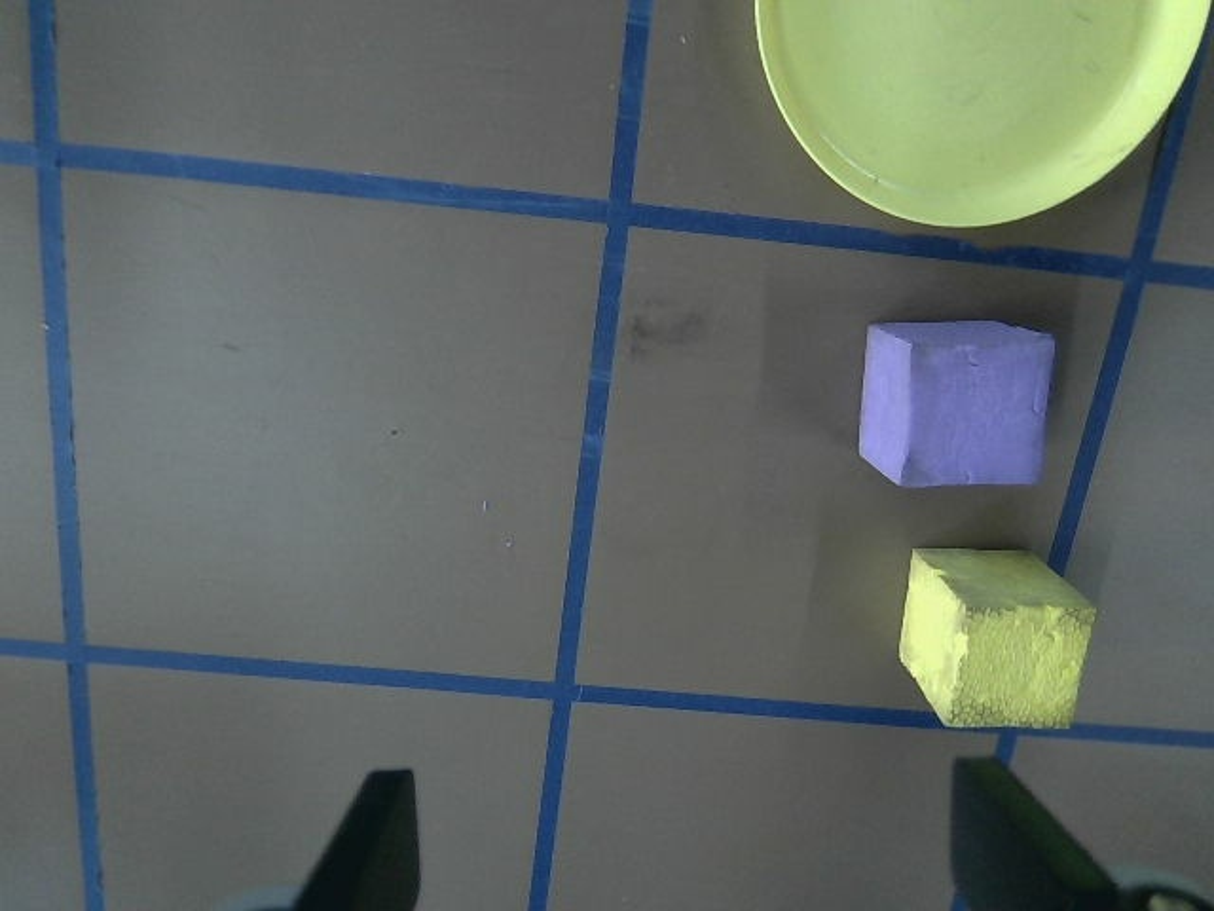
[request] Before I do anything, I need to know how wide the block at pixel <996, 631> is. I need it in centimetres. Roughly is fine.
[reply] approx. 8 cm
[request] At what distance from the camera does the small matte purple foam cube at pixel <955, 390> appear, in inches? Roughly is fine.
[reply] approx. 14 in
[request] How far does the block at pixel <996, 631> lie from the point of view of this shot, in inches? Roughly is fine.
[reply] approx. 15 in
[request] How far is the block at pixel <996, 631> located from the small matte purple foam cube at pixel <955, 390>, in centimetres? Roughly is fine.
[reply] approx. 11 cm
